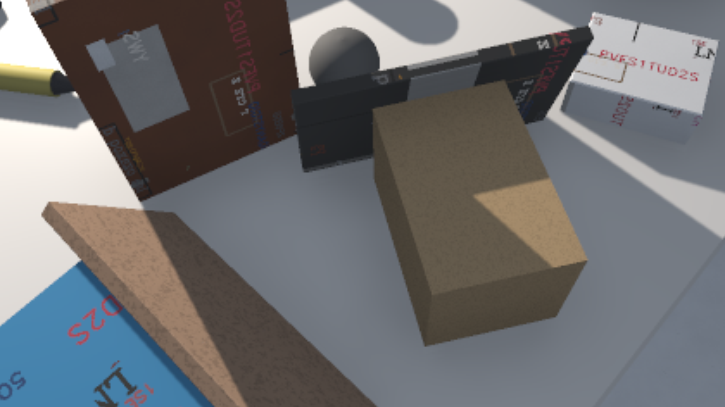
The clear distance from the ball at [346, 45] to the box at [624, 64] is 10 cm.
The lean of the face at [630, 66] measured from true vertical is 90 degrees.
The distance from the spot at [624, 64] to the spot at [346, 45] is 15 cm.
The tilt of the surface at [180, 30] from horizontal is 90 degrees.
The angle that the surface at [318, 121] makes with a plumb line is 12 degrees.
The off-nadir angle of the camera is 30 degrees.
